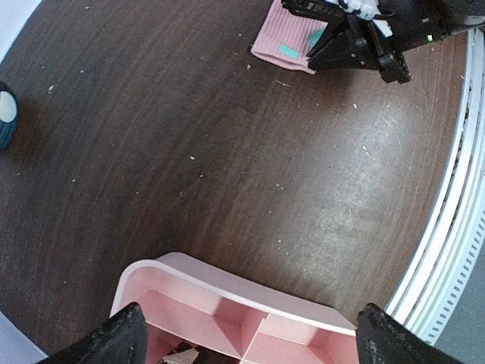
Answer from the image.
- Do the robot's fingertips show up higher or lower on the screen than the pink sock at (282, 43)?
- Lower.
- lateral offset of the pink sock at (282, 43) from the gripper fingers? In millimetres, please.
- 34 millimetres right.
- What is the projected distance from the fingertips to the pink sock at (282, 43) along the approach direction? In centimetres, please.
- 24.5 centimetres.
